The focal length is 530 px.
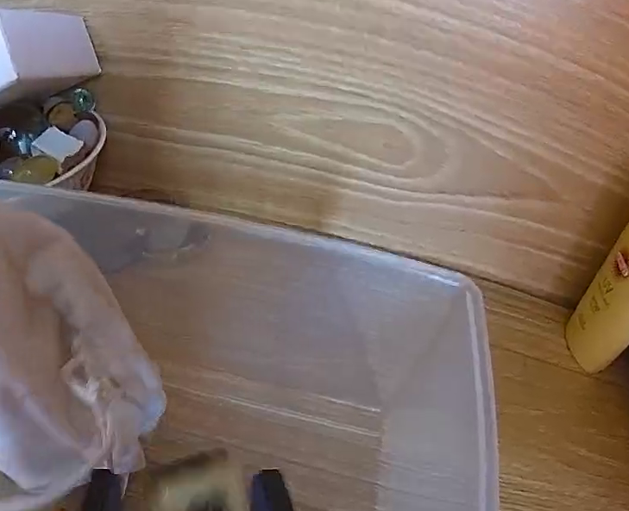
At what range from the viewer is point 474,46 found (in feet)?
0.73

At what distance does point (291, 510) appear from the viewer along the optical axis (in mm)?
94

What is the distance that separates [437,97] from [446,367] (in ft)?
0.45

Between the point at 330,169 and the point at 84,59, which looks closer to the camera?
the point at 84,59

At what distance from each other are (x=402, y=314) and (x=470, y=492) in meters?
0.07

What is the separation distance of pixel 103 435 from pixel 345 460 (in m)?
0.10

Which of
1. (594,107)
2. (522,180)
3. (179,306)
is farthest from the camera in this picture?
(522,180)

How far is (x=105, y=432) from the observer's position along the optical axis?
0.12 metres

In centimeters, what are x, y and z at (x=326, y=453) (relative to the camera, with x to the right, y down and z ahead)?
(0.6, 7.3, 18.9)

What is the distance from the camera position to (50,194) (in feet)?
0.52

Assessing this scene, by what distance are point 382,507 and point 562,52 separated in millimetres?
210

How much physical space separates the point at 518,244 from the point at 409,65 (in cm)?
11.3

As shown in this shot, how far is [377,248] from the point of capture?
297 mm

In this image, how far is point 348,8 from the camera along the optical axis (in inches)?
8.75

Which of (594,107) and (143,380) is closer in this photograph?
(143,380)

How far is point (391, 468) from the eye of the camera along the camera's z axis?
185mm

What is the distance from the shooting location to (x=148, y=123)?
0.868 feet

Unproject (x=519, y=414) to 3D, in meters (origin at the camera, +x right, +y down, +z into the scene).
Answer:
(0.098, 0.067, 0.227)

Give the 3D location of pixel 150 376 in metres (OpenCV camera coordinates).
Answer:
(-0.044, 0.033, 0.136)

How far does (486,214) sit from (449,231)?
0.02 metres

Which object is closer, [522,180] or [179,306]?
[179,306]

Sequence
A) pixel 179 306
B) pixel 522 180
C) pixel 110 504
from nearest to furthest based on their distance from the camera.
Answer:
pixel 110 504 → pixel 179 306 → pixel 522 180

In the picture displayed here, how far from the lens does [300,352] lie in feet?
0.63
